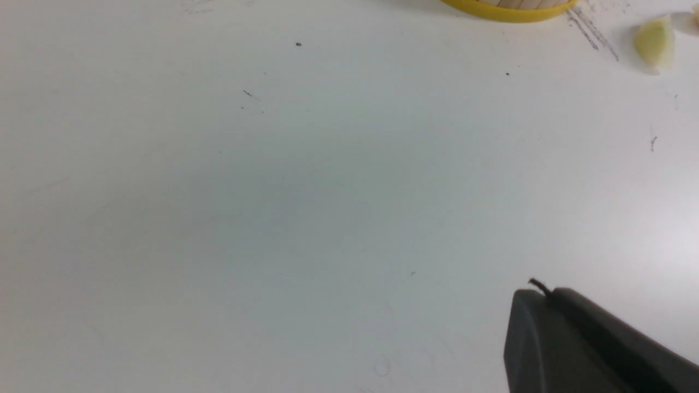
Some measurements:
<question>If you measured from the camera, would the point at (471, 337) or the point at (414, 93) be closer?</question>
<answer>the point at (471, 337)</answer>
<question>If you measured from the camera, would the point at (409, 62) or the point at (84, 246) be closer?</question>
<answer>the point at (84, 246)</answer>
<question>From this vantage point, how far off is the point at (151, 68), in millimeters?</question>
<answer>~366 mm</answer>
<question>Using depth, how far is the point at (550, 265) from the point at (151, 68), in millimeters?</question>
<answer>~328 mm</answer>
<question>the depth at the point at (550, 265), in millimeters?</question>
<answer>~365 mm</answer>
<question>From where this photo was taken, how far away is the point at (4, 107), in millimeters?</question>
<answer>~335 mm</answer>
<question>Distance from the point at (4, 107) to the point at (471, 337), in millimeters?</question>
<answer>~352 mm</answer>
